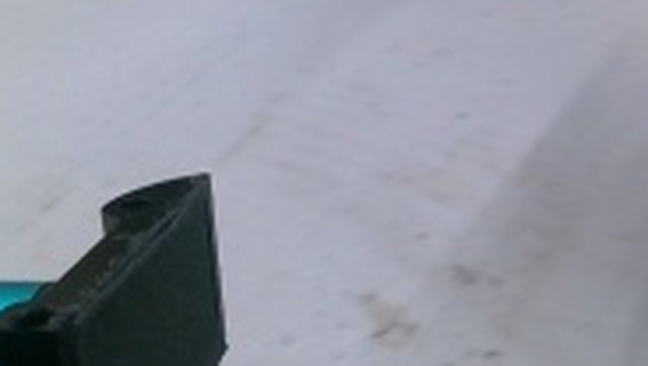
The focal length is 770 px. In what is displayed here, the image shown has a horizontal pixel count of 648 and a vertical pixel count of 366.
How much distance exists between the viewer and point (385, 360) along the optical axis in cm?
21.5

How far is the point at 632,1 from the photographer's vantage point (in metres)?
0.371

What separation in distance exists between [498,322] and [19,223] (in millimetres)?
155

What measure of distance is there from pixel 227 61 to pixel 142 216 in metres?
0.245

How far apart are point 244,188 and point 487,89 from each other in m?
0.112

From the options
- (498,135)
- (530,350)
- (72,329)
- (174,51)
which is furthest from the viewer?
(174,51)

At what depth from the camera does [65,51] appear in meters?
0.335

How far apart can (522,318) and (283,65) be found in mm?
156

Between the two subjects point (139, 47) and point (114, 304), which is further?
point (139, 47)

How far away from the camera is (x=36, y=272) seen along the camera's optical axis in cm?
24.3

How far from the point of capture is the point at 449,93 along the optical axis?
31.2cm

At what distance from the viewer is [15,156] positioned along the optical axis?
0.284 meters

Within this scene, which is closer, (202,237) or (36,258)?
(202,237)

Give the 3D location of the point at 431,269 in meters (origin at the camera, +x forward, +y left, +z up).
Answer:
(0.240, -0.035, -0.027)

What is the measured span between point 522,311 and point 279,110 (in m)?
0.127

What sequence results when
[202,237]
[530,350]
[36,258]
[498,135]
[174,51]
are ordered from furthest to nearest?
[174,51] → [498,135] → [36,258] → [530,350] → [202,237]

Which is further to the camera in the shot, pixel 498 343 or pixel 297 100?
pixel 297 100

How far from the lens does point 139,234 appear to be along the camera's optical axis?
0.279 ft

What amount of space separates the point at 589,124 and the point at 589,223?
0.190 feet

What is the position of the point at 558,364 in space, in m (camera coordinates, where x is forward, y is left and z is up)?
(0.211, -0.067, -0.052)

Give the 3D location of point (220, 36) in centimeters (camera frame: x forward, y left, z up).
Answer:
(34.3, 4.3, 6.3)

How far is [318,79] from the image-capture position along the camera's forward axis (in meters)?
0.319

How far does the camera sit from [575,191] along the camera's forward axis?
0.266m
